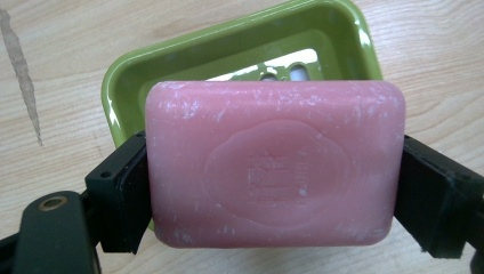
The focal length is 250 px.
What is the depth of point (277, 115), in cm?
6.7
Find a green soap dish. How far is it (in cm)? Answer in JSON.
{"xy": [172, 69], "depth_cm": 13.1}
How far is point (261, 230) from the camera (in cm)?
7.4
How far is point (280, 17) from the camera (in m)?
0.113
